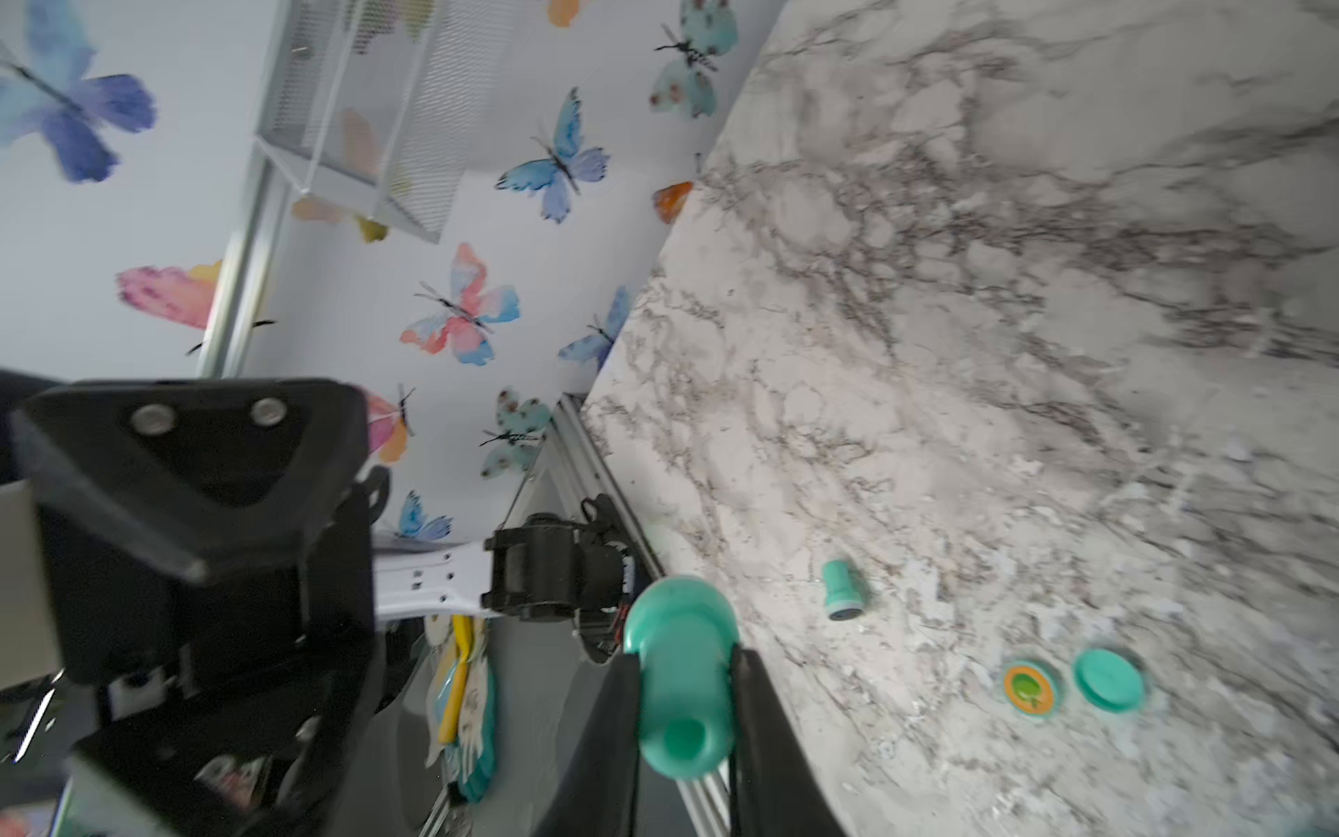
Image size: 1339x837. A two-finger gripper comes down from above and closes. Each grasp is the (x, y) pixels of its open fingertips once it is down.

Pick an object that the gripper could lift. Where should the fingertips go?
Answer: [[821, 592], [877, 585]]

